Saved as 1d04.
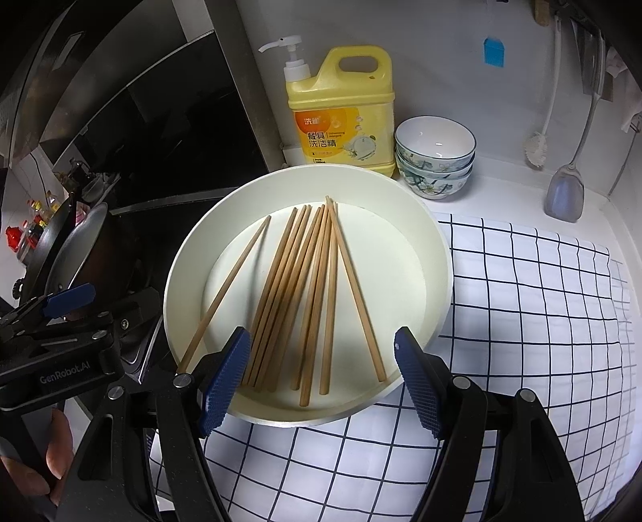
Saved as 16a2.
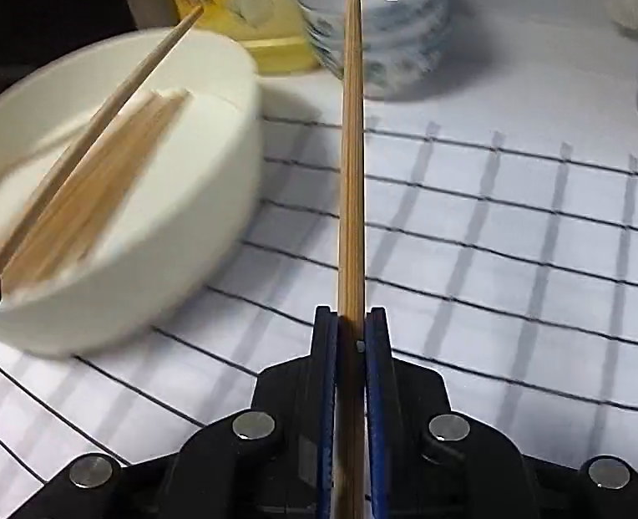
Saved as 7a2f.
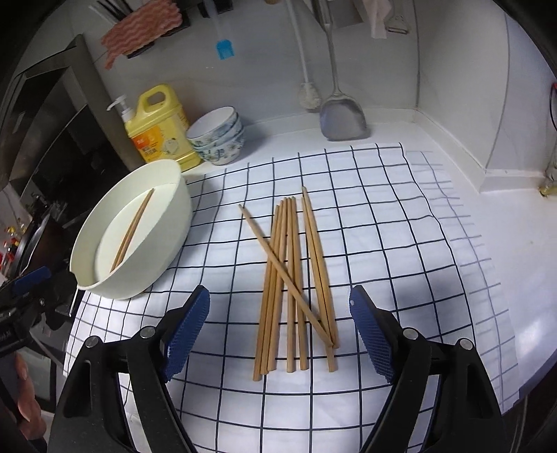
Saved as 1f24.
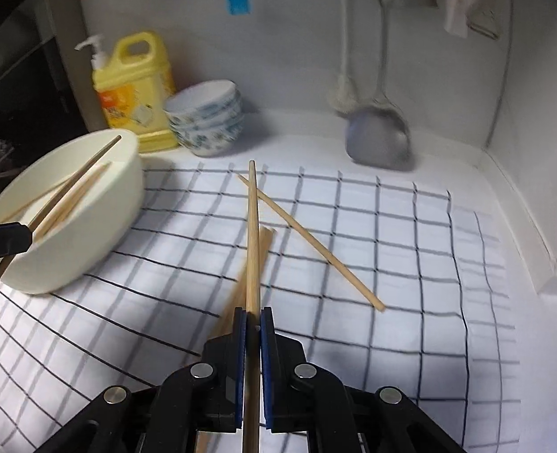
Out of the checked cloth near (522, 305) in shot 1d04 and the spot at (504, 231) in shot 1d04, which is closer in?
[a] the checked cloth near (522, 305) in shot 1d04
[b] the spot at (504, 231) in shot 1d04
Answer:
a
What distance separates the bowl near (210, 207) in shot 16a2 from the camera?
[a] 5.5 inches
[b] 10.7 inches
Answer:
b
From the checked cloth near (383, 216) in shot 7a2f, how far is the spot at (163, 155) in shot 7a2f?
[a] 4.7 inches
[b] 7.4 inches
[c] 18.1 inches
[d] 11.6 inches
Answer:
c
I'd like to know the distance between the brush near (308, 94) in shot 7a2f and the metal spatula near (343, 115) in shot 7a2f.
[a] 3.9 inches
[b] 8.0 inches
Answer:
a
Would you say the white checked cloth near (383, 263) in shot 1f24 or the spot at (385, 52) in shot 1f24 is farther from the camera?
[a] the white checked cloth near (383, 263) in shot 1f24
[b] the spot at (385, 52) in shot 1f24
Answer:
b
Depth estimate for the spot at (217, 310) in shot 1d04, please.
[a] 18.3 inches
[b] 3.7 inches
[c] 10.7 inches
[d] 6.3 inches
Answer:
c
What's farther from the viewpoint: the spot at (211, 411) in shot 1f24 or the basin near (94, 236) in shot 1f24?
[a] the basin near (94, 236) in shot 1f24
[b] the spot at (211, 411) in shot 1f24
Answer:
a
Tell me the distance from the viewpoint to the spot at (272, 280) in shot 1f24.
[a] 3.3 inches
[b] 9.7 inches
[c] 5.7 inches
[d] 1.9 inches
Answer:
b
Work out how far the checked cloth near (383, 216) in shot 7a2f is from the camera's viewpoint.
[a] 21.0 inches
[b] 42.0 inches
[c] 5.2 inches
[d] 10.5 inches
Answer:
d
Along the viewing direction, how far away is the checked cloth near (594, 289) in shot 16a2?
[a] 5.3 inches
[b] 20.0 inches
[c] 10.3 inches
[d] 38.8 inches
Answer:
c
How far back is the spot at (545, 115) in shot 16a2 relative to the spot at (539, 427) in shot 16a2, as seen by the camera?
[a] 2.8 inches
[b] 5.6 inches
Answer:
b
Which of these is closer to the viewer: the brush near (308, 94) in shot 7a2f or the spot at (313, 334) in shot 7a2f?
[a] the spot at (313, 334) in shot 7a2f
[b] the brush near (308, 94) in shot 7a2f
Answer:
a
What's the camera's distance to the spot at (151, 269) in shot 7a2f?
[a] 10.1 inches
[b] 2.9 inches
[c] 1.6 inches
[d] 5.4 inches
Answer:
a
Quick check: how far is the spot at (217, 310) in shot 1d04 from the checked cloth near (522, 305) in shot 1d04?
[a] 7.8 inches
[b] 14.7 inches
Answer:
b
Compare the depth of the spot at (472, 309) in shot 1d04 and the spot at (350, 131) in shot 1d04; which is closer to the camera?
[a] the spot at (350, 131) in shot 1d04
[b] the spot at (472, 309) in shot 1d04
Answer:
b
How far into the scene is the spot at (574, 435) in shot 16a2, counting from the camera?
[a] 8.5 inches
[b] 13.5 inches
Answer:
a
